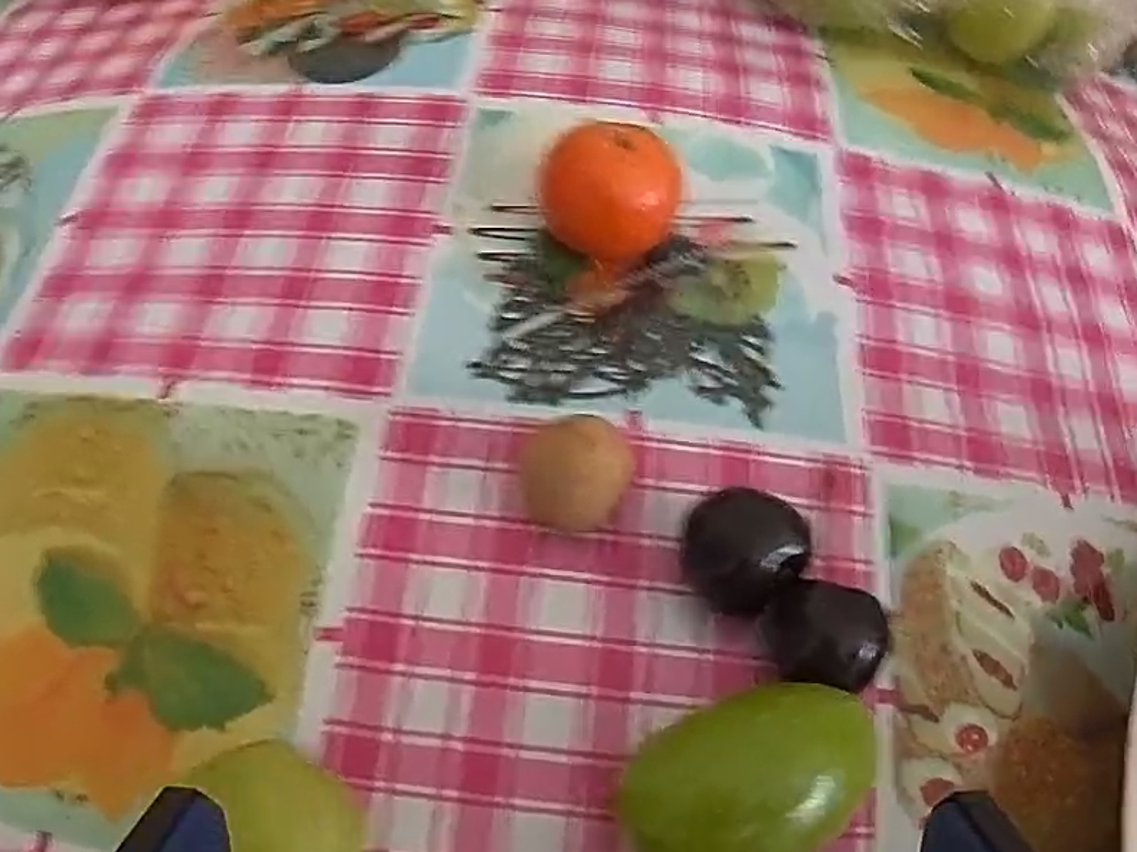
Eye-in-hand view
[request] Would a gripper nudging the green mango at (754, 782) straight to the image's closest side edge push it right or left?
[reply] right
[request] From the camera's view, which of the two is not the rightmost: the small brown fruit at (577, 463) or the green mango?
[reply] the small brown fruit
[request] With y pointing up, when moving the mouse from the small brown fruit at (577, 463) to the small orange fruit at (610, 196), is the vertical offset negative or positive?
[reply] positive
